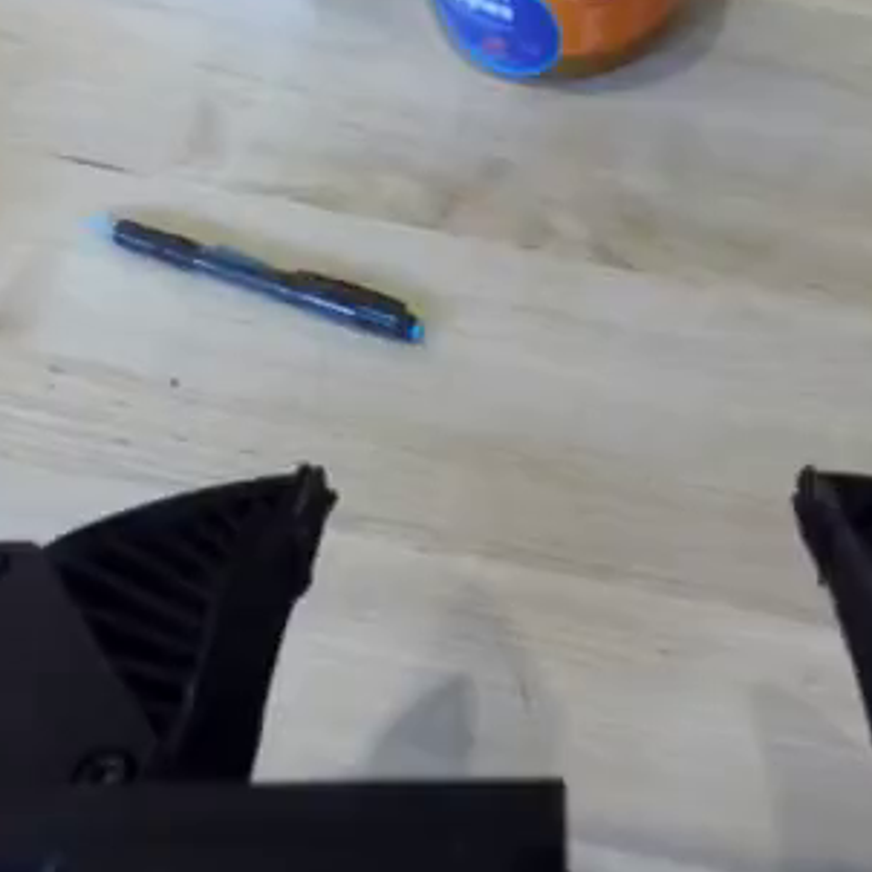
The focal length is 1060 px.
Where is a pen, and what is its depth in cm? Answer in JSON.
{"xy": [267, 278], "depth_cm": 41.7}
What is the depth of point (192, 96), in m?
0.458
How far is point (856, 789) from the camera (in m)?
0.365
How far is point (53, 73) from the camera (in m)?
0.456
